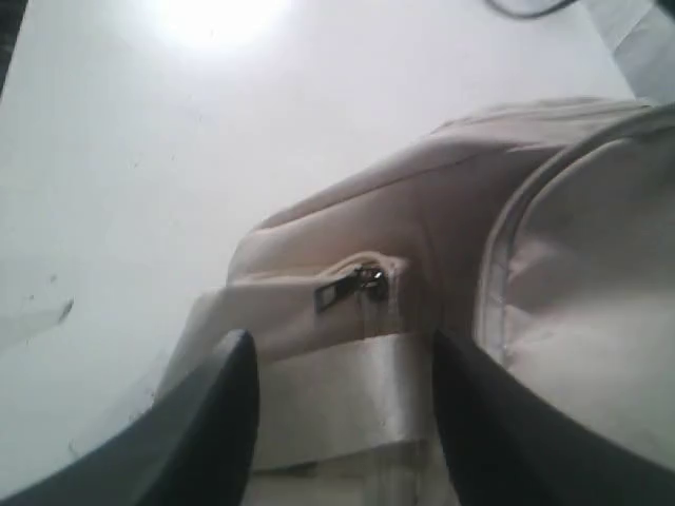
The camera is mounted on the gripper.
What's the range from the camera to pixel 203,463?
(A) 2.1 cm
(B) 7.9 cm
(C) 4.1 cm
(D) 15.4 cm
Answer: B
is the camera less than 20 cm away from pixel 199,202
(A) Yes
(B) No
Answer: B
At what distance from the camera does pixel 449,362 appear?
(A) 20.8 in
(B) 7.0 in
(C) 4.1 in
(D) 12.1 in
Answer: C
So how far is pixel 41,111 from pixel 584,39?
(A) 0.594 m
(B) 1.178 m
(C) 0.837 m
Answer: C
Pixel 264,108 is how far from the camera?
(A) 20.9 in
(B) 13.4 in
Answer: A
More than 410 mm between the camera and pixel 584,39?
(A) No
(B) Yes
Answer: B
